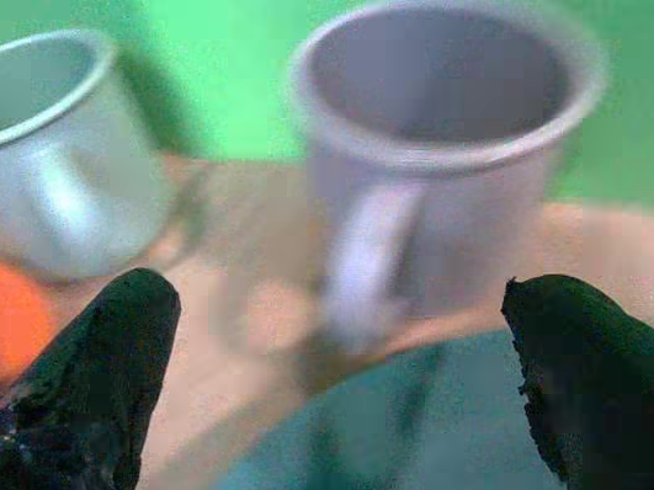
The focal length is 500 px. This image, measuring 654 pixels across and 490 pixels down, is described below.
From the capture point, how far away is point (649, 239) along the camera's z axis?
0.623ft

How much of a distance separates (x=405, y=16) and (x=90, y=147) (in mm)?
117

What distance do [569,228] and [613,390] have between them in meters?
0.14

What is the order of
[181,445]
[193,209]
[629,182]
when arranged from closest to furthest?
1. [181,445]
2. [629,182]
3. [193,209]

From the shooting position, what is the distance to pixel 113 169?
19.0 centimetres

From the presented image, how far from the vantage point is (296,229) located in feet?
0.71

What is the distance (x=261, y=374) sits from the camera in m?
0.17

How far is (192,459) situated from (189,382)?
28 millimetres

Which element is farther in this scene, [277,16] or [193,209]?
[193,209]

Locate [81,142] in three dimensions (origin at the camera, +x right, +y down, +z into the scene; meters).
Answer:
(-0.087, -0.036, 0.173)

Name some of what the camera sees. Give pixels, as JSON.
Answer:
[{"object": "grey mug", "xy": [442, 145]}]

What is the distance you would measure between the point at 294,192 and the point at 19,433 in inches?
7.25

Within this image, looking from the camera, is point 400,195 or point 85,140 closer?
point 400,195

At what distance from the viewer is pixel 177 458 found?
155mm

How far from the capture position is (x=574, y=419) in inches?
3.02

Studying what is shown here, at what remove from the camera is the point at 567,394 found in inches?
3.10

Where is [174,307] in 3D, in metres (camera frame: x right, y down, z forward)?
(-0.029, 0.012, 0.093)

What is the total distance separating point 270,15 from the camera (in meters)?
0.19
